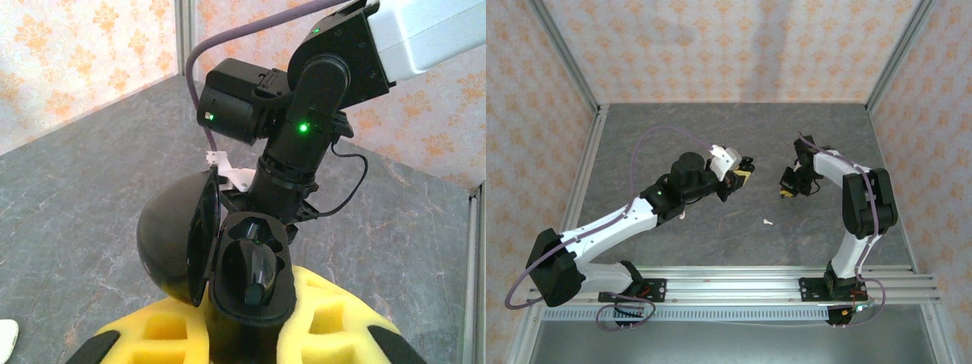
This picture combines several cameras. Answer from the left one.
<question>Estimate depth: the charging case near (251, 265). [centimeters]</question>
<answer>6.3 cm</answer>
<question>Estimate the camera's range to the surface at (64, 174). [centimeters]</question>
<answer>47.8 cm</answer>
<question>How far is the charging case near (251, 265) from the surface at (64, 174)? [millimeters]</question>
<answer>504 mm</answer>
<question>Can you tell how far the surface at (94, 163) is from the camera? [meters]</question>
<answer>0.504 m</answer>
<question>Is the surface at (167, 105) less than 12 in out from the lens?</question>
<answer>No</answer>
